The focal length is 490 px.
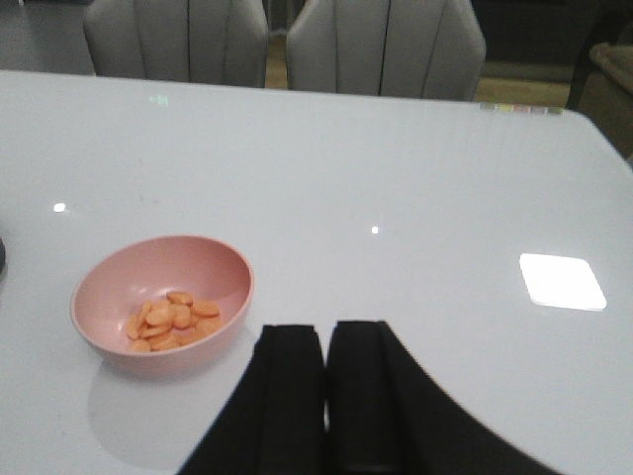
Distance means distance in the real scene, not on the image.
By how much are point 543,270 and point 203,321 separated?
13.31 inches

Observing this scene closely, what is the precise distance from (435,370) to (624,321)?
0.19 meters

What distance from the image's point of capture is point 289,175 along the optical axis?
636 millimetres

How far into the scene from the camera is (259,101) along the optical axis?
841mm

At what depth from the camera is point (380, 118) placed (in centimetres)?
79.5

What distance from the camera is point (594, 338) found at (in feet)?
1.40

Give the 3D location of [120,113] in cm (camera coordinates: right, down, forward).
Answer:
(-30.9, -18.0, 78.4)

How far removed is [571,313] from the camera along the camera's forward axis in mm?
449

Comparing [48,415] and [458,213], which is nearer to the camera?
[48,415]

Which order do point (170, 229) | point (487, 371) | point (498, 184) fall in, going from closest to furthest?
1. point (487, 371)
2. point (170, 229)
3. point (498, 184)

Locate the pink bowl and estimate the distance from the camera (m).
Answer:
(162, 302), 0.420 m

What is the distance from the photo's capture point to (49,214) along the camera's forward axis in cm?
55.2

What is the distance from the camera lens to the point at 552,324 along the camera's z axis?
0.44m

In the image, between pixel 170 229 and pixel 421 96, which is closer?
pixel 170 229

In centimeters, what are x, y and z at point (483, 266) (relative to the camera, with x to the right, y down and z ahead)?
(17.3, 4.1, 49.9)

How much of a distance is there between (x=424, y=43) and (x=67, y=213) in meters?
0.96

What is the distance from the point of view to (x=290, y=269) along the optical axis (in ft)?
1.58

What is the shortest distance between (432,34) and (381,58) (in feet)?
0.46
